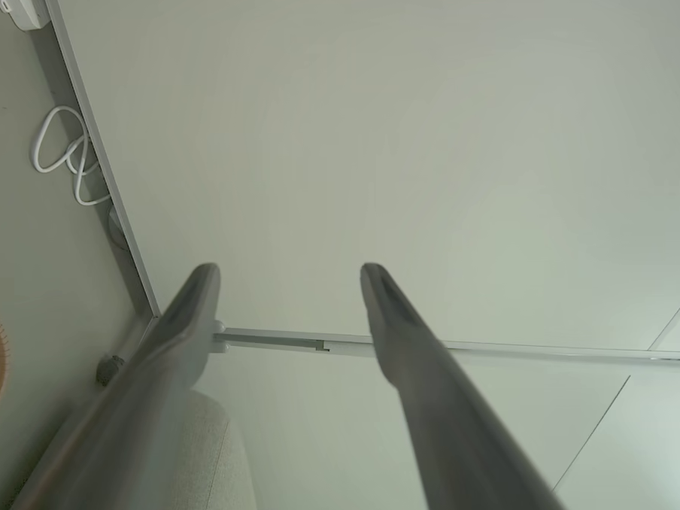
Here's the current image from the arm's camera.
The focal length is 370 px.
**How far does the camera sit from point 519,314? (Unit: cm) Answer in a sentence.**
The depth of point 519,314 is 84.7 cm.

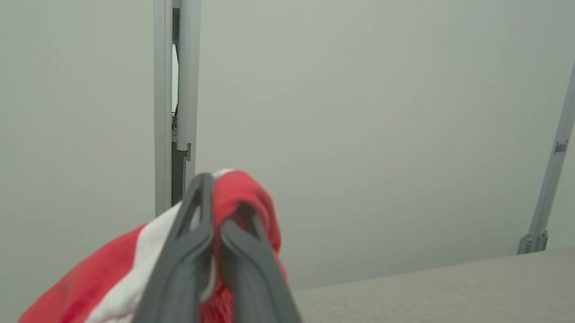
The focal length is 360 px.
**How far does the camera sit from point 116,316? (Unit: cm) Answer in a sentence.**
The depth of point 116,316 is 7.1 cm.

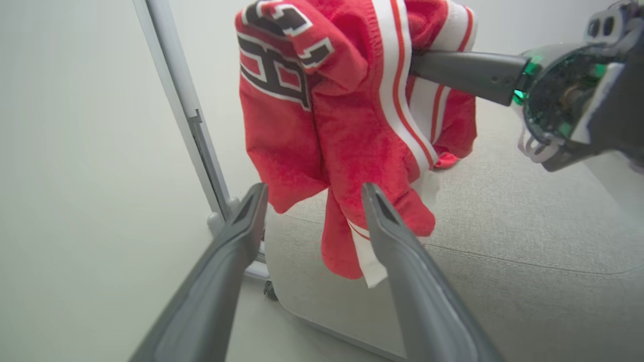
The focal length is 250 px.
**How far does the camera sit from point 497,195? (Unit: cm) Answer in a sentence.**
The depth of point 497,195 is 34.2 cm.

